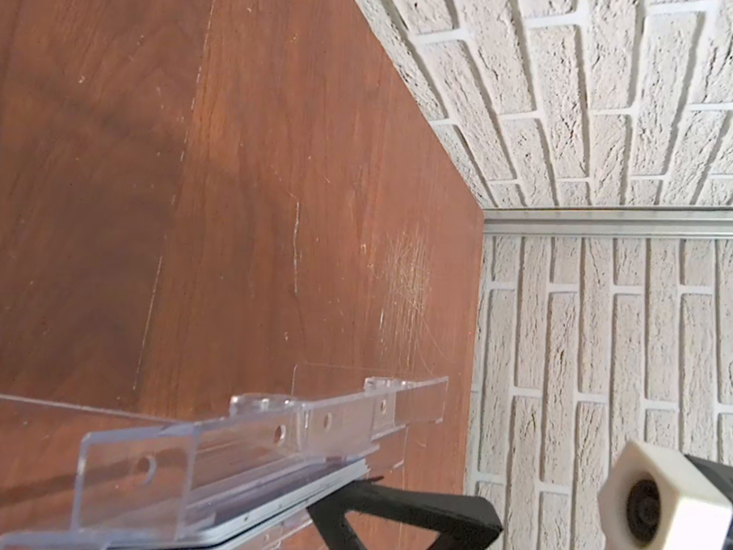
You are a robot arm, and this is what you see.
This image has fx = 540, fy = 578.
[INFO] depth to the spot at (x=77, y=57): 21.2 cm.
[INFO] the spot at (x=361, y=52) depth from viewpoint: 41.4 cm.
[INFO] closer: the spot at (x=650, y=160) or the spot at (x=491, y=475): The spot at (x=650, y=160).
